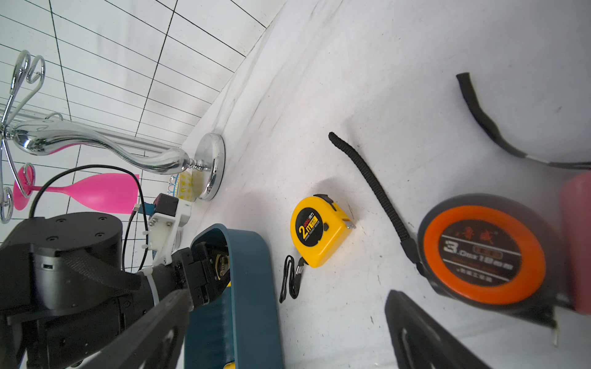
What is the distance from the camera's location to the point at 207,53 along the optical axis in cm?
44.4

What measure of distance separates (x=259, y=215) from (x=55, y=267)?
0.210m

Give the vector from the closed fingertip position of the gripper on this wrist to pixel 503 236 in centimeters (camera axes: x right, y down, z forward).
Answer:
(10.1, -2.8, 0.2)

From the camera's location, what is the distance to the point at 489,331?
0.121 metres

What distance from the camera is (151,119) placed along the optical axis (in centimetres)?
65.0

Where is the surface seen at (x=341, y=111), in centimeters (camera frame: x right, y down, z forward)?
(5.8, -7.4, 22.4)

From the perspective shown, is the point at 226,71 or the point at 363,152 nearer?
the point at 363,152

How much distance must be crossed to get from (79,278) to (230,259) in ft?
0.400

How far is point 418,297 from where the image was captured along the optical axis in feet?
0.491

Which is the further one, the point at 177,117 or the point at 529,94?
the point at 177,117

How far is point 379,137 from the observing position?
18.7 cm

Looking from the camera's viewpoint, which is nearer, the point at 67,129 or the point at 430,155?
the point at 430,155

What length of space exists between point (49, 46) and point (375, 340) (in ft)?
2.381

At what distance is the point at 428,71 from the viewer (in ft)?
0.536

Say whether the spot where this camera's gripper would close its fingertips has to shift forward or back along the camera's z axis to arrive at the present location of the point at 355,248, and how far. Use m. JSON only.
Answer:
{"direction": "forward", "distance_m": 0.096}

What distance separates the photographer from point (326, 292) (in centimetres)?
20.9

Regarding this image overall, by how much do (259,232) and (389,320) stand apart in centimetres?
22.9

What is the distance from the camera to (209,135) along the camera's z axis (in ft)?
1.545

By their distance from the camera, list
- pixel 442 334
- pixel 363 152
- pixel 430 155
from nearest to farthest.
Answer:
pixel 442 334
pixel 430 155
pixel 363 152

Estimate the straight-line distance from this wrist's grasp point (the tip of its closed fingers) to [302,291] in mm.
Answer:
152

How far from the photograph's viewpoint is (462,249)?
108mm

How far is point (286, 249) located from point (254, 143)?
0.593 feet

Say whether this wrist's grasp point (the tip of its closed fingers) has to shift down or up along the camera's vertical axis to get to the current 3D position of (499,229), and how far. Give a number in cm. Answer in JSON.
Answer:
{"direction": "up", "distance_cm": 3.1}

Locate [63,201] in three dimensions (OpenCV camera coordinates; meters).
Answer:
(-0.652, 0.047, 0.602)

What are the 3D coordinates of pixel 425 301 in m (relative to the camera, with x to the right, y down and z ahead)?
(0.098, 0.077, 0.146)

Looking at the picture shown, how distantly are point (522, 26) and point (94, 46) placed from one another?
2.115ft

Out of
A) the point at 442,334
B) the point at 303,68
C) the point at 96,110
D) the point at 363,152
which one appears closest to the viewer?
the point at 442,334
